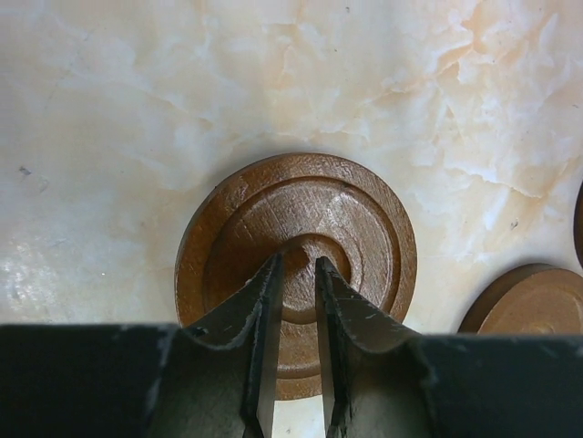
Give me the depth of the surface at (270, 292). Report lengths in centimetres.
10 centimetres.
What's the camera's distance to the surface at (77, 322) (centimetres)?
14 centimetres.
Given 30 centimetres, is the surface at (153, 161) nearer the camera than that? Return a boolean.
True
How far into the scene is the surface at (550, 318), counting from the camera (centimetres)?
21 centimetres.
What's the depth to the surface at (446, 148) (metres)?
0.18 metres.
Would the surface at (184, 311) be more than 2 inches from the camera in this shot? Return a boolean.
True
